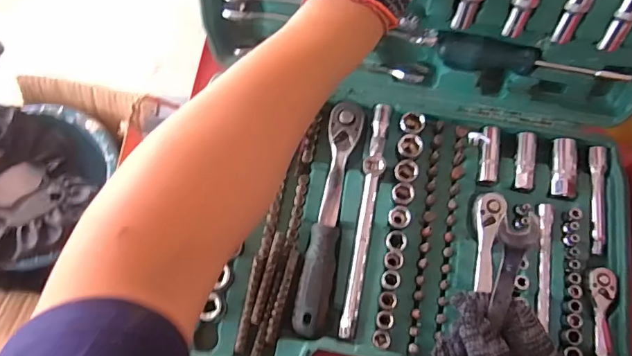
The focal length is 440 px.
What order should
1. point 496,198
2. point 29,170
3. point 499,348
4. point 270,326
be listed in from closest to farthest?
point 499,348, point 270,326, point 496,198, point 29,170

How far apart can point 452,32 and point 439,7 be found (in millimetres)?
33

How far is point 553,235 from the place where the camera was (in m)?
0.454

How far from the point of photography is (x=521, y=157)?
1.576 feet

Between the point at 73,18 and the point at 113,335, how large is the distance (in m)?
2.170

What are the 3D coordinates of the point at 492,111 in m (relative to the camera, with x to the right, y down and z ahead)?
(0.191, -0.072, 0.483)

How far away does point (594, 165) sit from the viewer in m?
0.476

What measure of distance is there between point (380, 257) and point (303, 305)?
0.299 ft

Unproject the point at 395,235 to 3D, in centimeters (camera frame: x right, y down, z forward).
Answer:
(8.0, 5.8, 44.6)

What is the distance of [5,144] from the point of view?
1.789 ft

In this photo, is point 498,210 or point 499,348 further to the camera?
point 498,210

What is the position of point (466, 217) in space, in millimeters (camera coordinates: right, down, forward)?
(156, 41, 459)

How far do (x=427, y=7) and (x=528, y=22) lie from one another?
0.313 ft

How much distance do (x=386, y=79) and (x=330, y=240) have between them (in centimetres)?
19.0

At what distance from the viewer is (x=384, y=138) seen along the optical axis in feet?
1.589

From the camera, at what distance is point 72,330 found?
0.606 feet

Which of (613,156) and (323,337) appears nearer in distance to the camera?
(323,337)

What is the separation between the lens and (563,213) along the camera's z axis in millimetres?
458

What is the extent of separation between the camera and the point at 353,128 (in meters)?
0.484

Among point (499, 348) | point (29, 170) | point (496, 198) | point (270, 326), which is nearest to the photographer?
point (499, 348)

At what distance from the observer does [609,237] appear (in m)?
0.447

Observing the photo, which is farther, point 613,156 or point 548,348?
point 613,156

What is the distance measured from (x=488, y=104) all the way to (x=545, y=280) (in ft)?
0.622
